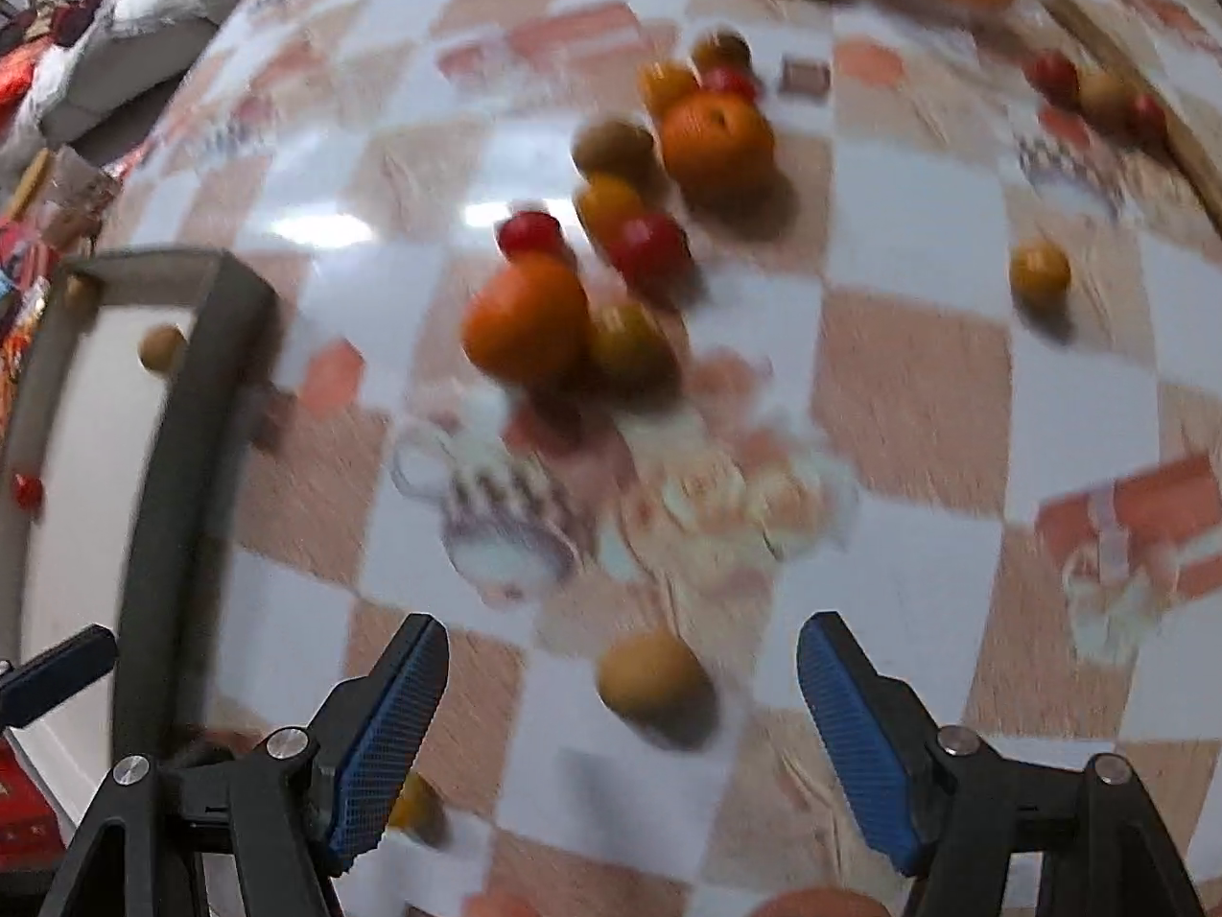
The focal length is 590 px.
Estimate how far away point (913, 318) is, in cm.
16.3
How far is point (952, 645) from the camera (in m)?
0.14
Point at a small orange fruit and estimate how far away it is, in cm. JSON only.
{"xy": [526, 325], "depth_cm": 15.1}
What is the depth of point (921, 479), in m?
0.15
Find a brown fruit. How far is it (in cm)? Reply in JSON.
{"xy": [616, 148], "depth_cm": 17.0}
